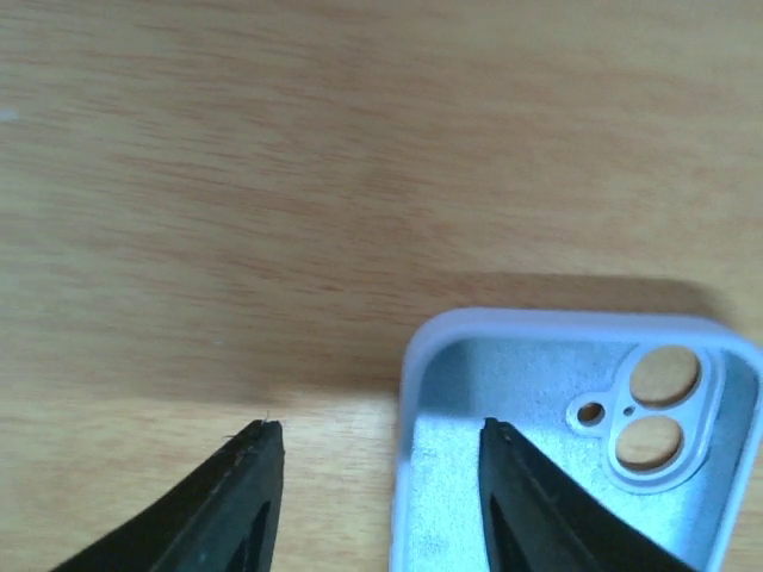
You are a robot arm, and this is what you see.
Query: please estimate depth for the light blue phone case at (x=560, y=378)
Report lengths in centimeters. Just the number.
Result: 10.5
